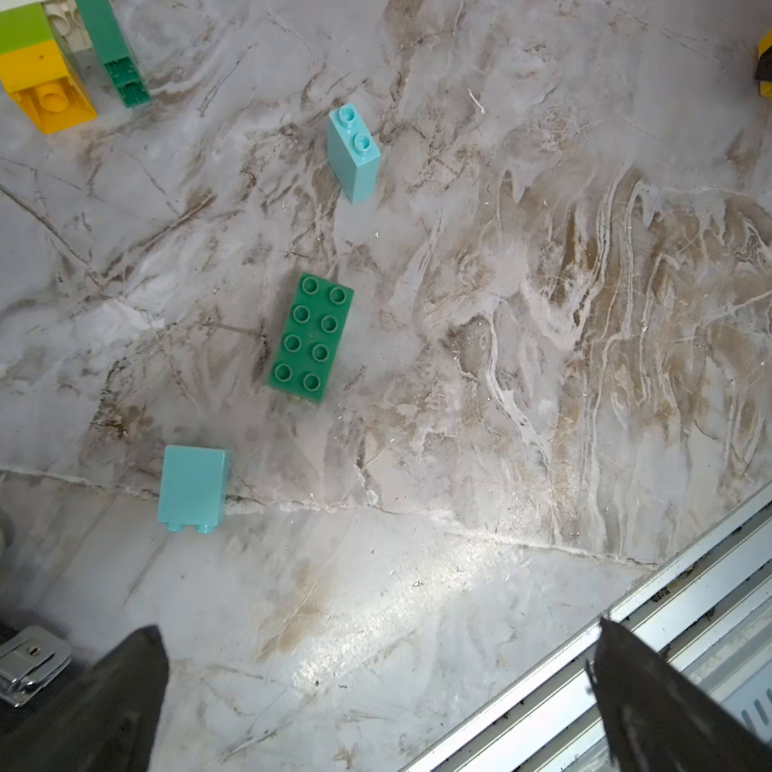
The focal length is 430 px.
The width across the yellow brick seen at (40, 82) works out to 0.037 meters.
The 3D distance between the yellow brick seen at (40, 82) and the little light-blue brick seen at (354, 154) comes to 0.163 meters.
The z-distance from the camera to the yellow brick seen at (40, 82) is 0.222 meters.
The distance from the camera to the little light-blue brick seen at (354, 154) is 0.236 meters.
